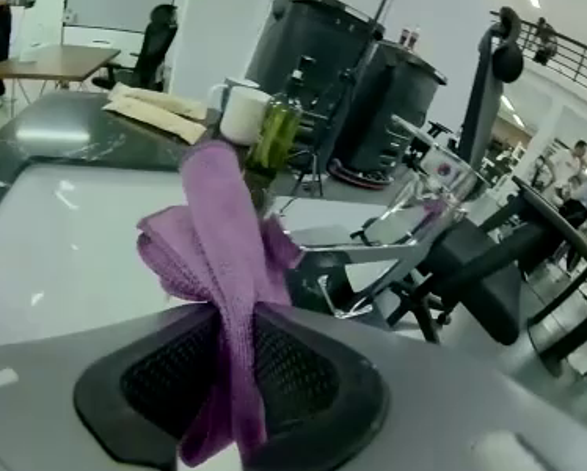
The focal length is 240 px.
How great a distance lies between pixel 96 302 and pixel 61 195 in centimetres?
14.2

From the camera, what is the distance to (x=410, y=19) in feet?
4.569

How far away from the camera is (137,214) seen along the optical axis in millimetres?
227

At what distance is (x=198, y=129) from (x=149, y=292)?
0.958ft

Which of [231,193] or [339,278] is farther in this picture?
[339,278]

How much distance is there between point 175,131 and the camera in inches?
13.16

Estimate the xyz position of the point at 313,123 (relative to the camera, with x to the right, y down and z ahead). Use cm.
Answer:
(12.3, -58.6, 118.5)

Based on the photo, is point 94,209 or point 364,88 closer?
point 94,209

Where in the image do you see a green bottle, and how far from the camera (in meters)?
(275, 138), 0.332 meters

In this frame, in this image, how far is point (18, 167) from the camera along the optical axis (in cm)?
15.8

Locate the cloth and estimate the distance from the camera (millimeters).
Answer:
[220, 239], 102 millimeters

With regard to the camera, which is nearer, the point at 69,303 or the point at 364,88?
the point at 69,303

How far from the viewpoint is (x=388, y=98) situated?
55.92 inches

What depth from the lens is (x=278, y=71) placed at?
968 mm

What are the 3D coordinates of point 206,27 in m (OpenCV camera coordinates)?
(-0.263, -0.697, 0.571)

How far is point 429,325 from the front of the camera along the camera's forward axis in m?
0.914

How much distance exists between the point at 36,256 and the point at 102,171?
147mm

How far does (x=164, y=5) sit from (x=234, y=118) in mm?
1799

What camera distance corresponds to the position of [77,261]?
160 mm
